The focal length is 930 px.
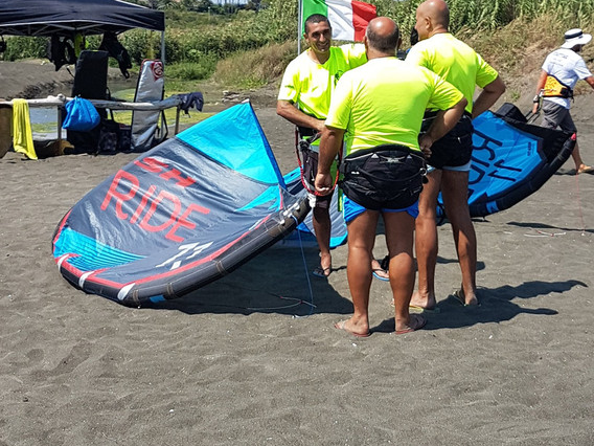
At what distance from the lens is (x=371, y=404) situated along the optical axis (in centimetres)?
443

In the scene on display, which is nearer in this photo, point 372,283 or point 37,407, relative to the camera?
point 37,407

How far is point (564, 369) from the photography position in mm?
4831

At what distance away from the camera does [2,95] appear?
27.4 metres

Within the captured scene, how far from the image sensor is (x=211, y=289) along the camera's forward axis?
21.3 ft

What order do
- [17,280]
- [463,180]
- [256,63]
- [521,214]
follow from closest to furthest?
[463,180] < [17,280] < [521,214] < [256,63]

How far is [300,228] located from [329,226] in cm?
55

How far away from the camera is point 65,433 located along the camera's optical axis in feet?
13.8

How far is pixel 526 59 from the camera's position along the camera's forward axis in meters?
22.1

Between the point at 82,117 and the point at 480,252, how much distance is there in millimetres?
7842

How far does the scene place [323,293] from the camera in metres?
6.31

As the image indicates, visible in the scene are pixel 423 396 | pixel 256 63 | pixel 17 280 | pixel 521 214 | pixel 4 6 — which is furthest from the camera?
pixel 256 63

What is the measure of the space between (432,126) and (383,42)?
573mm

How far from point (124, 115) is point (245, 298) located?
15.5 meters

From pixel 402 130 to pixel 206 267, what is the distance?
59.8 inches

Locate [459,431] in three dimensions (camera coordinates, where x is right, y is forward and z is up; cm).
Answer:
(71, 411, -90)

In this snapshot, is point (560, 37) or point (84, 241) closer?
point (84, 241)

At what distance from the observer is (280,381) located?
15.6 ft

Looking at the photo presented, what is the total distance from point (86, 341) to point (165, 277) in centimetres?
69

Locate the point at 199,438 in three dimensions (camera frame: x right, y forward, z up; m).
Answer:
(-0.42, 4.15, -0.92)

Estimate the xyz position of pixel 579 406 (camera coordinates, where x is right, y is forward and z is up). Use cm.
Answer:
(132, 434, -85)

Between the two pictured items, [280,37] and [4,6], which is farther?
[280,37]

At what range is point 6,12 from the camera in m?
13.9
